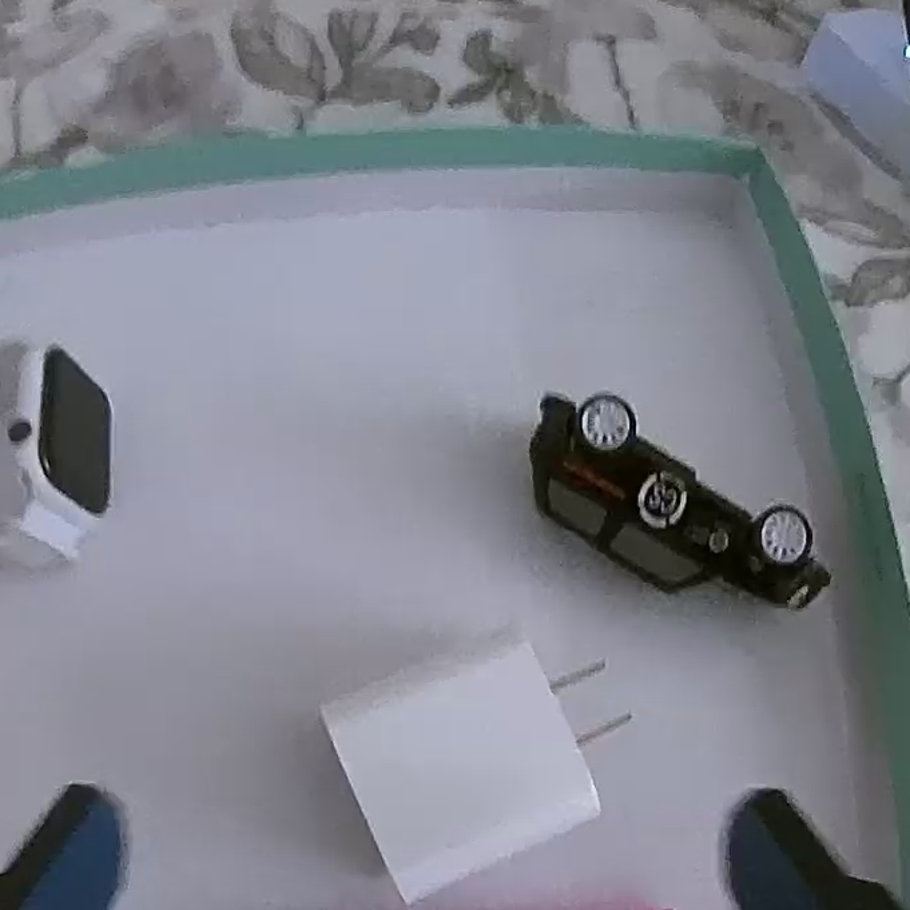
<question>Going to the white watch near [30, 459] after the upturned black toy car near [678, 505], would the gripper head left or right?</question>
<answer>Left.</answer>
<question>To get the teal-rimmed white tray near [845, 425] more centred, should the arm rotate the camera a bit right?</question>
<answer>Yes.</answer>
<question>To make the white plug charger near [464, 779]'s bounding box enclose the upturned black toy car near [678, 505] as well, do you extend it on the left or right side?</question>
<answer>Right.</answer>
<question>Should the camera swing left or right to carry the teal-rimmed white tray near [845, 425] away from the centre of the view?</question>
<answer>Left.</answer>
